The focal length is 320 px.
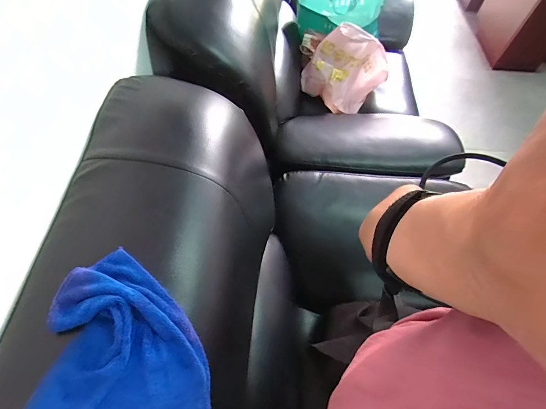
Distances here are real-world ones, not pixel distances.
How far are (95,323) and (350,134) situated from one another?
95.5 cm

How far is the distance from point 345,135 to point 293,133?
18.3 centimetres

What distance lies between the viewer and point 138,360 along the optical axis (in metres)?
0.333

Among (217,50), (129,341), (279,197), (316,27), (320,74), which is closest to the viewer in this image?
(129,341)

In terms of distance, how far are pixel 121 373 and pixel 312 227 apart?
67.1 cm

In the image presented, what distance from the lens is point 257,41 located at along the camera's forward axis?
823 millimetres

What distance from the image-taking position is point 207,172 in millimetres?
495

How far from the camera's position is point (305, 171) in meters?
0.945

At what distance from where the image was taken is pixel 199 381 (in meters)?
0.358

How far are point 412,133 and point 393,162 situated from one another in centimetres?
18.2

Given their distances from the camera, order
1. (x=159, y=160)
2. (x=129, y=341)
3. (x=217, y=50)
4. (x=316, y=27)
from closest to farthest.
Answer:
(x=129, y=341) < (x=159, y=160) < (x=217, y=50) < (x=316, y=27)

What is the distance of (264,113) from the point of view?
35.21 inches

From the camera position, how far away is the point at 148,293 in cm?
37.0

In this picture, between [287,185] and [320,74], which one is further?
[320,74]

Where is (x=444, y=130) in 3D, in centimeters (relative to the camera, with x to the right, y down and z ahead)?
(59.7, -25.7, 109.6)

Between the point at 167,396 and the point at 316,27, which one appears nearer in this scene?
the point at 167,396

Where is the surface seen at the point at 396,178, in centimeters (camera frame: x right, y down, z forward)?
(36.9, -7.6, 93.8)

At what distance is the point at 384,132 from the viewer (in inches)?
43.23

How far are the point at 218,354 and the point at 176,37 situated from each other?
677 mm

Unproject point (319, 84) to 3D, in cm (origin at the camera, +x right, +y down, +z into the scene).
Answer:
(18.5, -47.5, 124.6)

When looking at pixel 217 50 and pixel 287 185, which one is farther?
pixel 287 185

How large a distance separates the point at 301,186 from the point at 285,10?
97.4 centimetres

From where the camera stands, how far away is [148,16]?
69.2 centimetres
